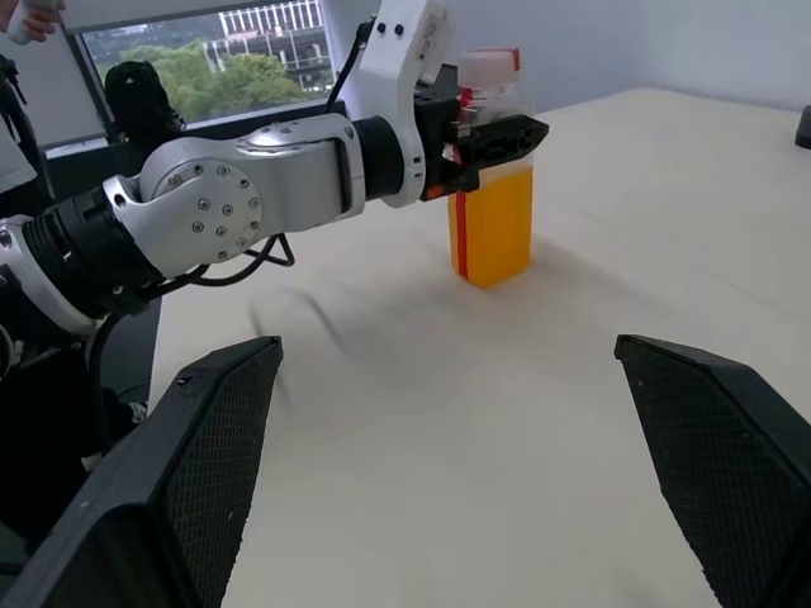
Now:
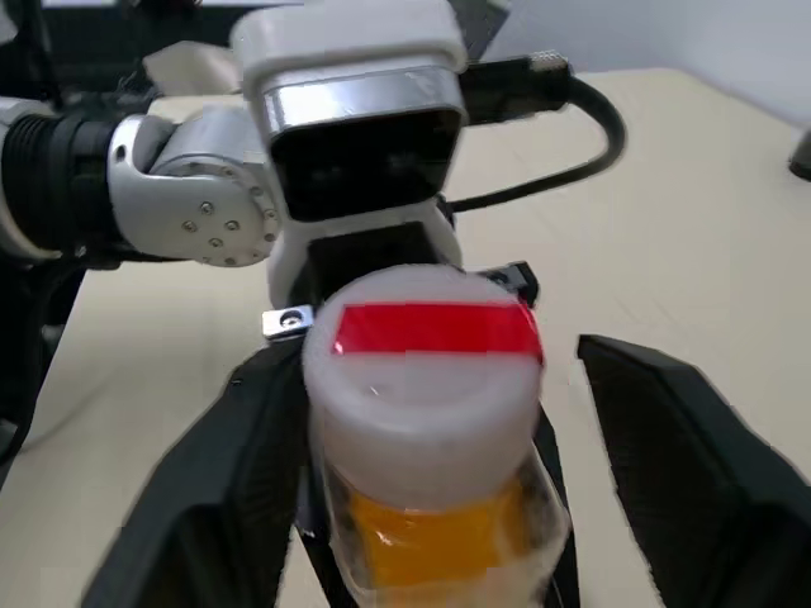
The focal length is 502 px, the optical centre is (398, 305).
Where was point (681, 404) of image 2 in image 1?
on the gripper
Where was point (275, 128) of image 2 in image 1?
moved
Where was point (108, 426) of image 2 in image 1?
hidden
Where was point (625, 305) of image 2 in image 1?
[707, 278]
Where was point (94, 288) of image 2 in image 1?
hidden
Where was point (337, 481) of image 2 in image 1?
moved
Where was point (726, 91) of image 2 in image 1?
[704, 94]
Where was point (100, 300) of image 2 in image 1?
hidden
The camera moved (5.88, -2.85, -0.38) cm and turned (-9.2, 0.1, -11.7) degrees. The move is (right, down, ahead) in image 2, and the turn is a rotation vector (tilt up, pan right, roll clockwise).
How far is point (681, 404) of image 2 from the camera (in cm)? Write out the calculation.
Match in image 1: it moves with the camera, so can't triangulate
Depth by eye ≈ 7.1 cm
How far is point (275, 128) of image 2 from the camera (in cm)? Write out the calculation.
Match in image 1: it moved, so can't triangulate
Depth by eye ≈ 9.1 cm
